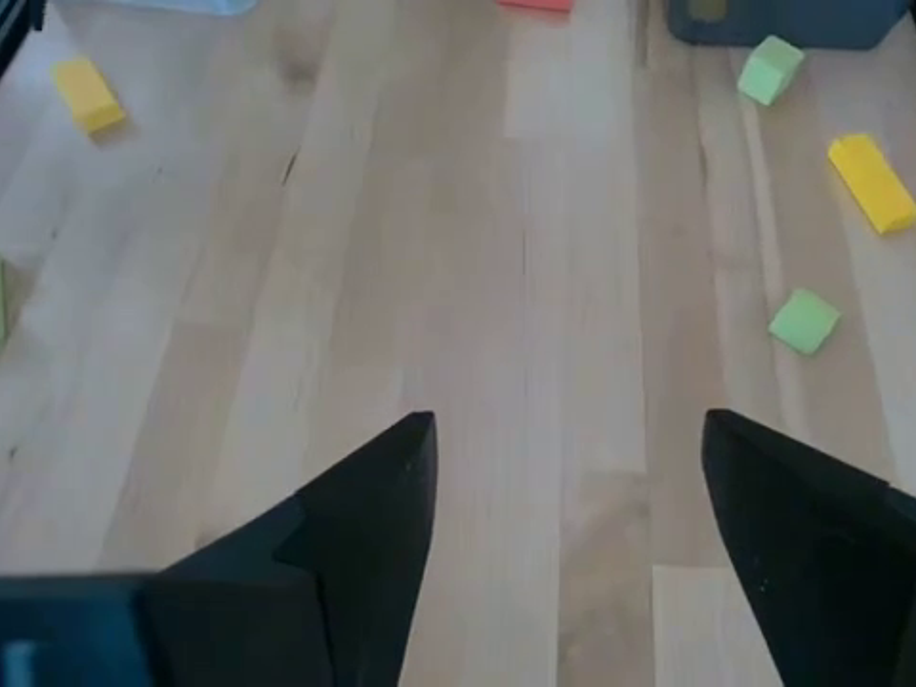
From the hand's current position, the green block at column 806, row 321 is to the right.
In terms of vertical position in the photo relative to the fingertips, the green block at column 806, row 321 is further up.
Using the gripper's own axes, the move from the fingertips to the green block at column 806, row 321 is 167 mm to the right, 64 mm down and 258 mm forward.
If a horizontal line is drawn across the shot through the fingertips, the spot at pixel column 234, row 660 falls below it.
